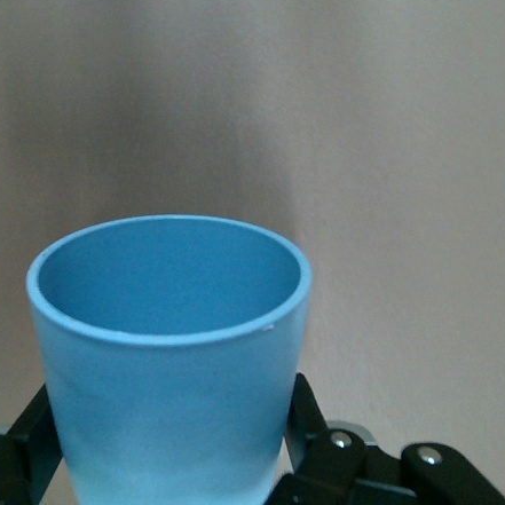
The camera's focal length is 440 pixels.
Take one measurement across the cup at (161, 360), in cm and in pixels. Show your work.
True size ~ 7.1 cm
Edge pixels: (42, 360), (297, 360)
Size in pixels = 297 - 42 = 255 px
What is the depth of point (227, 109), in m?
0.21
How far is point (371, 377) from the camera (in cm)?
20.4
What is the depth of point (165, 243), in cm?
16.8
